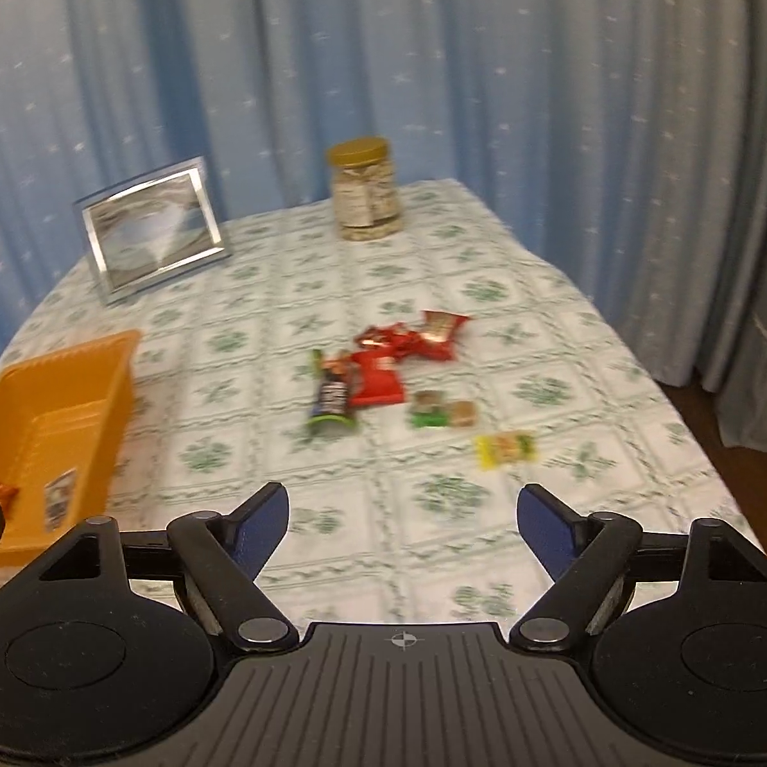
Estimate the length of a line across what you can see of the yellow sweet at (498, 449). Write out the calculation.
Real size ~ 4.8 cm
Edges: (476, 454), (536, 442)
Size in pixels = sqrt((536 - 476)**2 + (454 - 442)**2) = 61 px
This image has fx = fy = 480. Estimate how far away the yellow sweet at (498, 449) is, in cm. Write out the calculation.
Depth = focal length * real size / size in pixels = 480 * 4.8 / 61 = 37.8 cm
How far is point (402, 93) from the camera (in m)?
0.806
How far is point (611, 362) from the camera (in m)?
0.429
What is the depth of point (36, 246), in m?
0.837
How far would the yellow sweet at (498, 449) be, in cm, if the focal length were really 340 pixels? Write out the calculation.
Depth = focal length * real size / size in pixels = 340 * 4.8 / 61 = 26.8 cm
